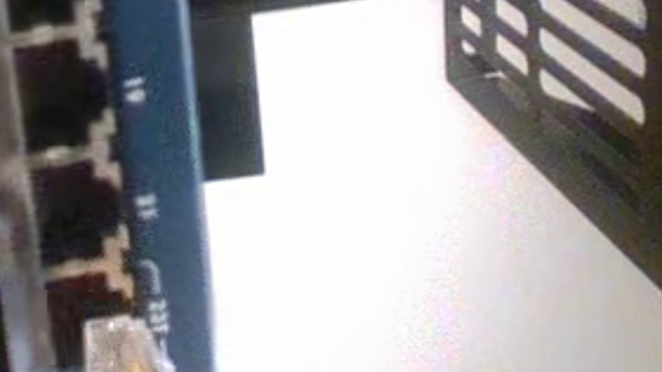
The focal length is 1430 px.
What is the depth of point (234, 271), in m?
3.742
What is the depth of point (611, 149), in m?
0.450
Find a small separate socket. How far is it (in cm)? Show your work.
Position in the image: (62, 88)
Opposite edges: (58, 44), (70, 146)
Span in pixels = √((70 - 58)² + (146 - 44)²) = 103 px
True span ≈ 1.2 cm
Depth = focal length × true span / span in pixels = 1430 × 1.2 / 103 = 16.7 cm
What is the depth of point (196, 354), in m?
0.171
